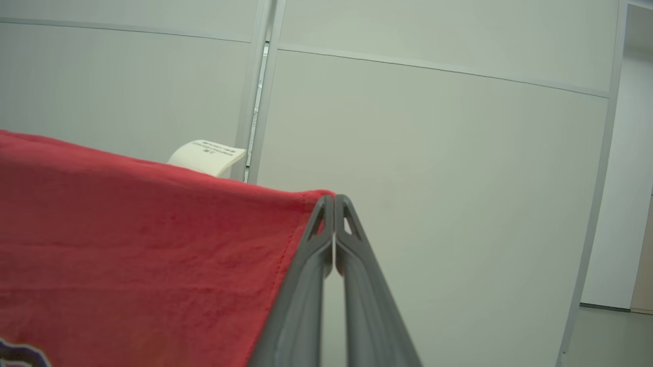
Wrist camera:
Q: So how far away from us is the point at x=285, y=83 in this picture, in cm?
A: 70.5 centimetres or so.
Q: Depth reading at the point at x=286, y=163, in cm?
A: Close to 75.0 centimetres.
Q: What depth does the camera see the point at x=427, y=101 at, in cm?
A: 73.3 centimetres or so.
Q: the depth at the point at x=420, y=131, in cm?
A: Approximately 73.7 centimetres.
